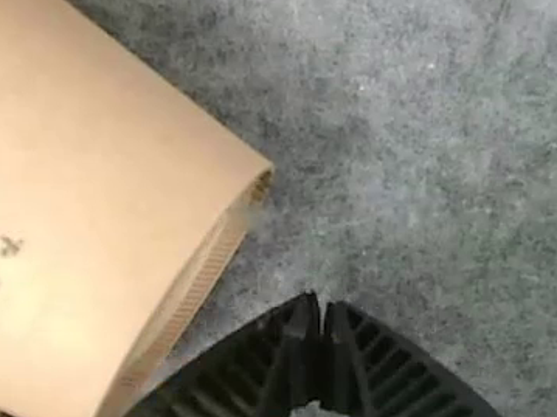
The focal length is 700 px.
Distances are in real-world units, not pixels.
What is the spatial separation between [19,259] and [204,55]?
2.82 inches

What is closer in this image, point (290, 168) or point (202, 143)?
point (202, 143)

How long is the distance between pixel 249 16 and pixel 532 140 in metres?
0.064

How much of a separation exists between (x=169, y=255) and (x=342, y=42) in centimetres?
7.2

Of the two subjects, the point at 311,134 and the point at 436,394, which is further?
the point at 311,134

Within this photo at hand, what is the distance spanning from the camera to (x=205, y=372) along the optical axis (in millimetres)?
108

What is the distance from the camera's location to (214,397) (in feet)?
0.348

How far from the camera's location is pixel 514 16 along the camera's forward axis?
0.141 m

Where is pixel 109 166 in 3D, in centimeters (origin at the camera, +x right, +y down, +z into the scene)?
(-2.2, -0.6, 9.6)

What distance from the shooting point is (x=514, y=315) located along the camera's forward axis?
13.5 centimetres

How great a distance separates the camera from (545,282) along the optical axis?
0.134m

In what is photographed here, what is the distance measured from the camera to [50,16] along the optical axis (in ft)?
0.348

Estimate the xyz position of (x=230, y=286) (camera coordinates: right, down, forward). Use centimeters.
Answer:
(-1.0, 1.6, 14.3)

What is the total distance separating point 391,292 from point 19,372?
70mm

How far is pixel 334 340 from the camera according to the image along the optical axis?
0.120 meters

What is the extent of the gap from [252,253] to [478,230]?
0.150 feet

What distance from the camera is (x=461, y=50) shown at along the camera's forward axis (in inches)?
5.58

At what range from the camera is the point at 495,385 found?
134 millimetres

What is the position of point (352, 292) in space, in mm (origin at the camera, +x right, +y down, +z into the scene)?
(15, 17, 140)

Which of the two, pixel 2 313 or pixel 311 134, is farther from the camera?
pixel 311 134

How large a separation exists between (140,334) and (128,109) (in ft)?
0.102
